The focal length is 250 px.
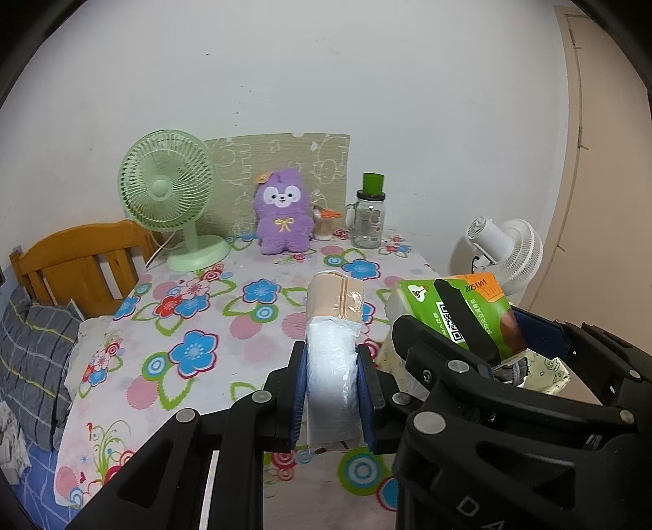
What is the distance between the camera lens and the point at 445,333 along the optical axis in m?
0.106

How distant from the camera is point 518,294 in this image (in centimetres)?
107.8

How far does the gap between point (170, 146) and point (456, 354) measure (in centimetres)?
51.4

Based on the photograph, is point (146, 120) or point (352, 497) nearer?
point (352, 497)

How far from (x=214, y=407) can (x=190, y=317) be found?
19.2cm

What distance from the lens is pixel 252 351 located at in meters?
0.347

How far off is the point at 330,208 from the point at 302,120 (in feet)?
0.887

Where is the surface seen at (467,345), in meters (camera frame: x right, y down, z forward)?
(0.066, 0.028, 0.103)

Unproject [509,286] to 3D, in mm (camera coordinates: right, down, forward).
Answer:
(575, 5, 648)

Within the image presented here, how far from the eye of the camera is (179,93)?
1.398ft

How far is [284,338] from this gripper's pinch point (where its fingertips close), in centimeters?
25.4

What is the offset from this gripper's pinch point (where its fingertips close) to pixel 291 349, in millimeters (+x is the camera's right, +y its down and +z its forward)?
(-54, 59, 223)

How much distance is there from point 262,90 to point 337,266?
502 millimetres

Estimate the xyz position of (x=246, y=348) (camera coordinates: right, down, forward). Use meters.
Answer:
(-0.122, 0.094, 0.351)

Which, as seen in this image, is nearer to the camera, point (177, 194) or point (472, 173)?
point (177, 194)

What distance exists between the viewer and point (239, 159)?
580 millimetres

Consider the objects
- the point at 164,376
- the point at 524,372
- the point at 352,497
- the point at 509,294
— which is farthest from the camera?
the point at 509,294

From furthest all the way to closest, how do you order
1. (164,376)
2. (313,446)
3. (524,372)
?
1. (164,376)
2. (524,372)
3. (313,446)

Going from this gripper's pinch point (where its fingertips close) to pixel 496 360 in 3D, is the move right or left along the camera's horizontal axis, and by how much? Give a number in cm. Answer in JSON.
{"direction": "right", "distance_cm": 8.3}

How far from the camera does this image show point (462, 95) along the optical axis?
1.792 feet

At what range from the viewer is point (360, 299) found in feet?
0.417

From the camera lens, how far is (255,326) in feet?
1.278

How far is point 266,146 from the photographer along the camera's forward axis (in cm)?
57.6

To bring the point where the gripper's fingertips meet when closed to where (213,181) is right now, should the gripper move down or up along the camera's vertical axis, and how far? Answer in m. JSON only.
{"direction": "up", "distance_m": 0.240}

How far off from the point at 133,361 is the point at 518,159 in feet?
4.252

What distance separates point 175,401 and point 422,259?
60.2 cm

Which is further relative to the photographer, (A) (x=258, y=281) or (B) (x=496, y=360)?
(A) (x=258, y=281)
